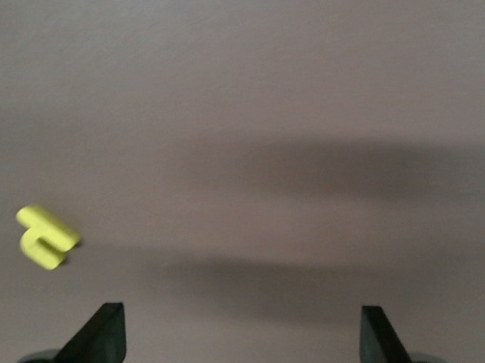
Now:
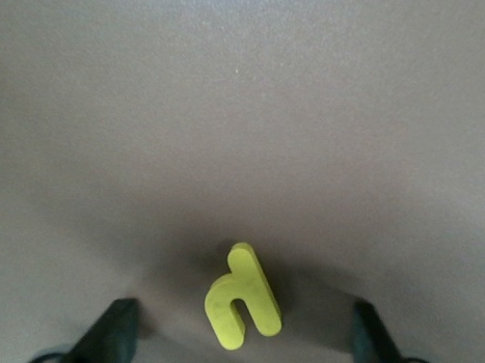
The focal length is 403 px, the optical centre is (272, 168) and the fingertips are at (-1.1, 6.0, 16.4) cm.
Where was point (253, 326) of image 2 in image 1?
[56, 247]
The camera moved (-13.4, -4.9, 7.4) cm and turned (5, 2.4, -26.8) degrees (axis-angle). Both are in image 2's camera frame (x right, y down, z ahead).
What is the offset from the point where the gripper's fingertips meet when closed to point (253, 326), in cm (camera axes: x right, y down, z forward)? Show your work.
Same point in image 1: (56, 247)
Lens distortion: small
Corrected for the turn = (56, 247) rotated by (-5, -2.4, 26.8) degrees = (11, 171)
Shift in x = 11 − 253 = -242 px
Pixels from centre = 11 − 272 = -261 px
Depth = (focal length × move right − pixels from centre × move ahead) / shift = (403 × (-13.4) − (-261) × 7.4) / (-242) = (-5400.2 − (-1931.4)) / (-242) = -3468.8 / (-242) = 14.3 cm
Right of the camera = (x − centre x) × depth / focal length = (253 − 272) × 14.3 / 403 = -0.7 cm
Down from the camera = (y − centre y) × depth / focal length = (326 − 168) × 14.3 / 403 = 5.6 cm
From the fingertips = (right, down, depth) − fingertips = (-0.7, 5.6, 14.3) − (-1.1, 6.0, 16.4) = (0.4, -0.4, -2.1) cm
If I closed now, would that point be between the fingertips? yes
